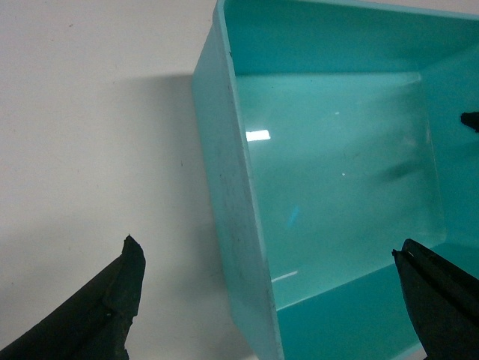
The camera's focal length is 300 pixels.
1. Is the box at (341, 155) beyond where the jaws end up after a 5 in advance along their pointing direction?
Yes
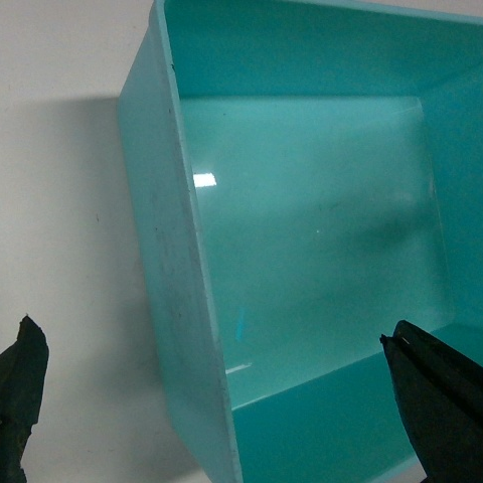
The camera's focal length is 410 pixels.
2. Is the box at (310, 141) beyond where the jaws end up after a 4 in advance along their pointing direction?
Yes
